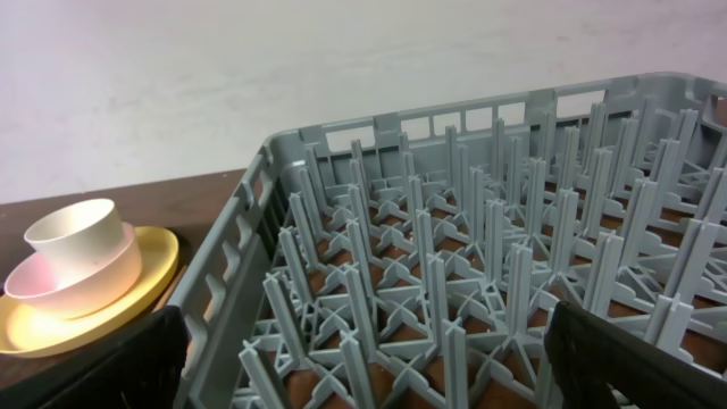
Q1. Give the horizontal offset in the image from the fingertips to the pink bowl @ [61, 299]. Give it in m. Answer in a sentence.
A1. I'd say 0.279 m to the left.

Q2. Want to know: the yellow plate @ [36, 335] or the white cup, nearer the gripper tips? Answer in a sentence.
A2. The white cup is nearer.

